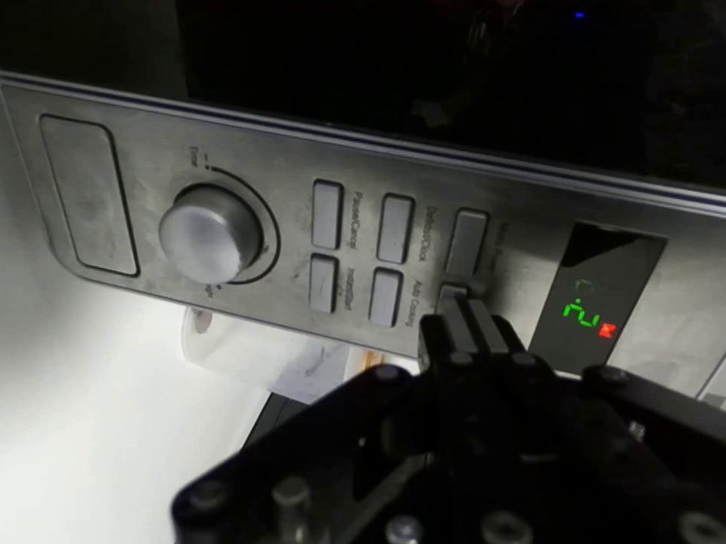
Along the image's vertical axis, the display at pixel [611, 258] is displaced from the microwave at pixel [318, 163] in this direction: down.
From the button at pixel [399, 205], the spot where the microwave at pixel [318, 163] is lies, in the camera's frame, 0.9 in left, 0.5 in up and 0.0 in back.
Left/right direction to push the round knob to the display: right.
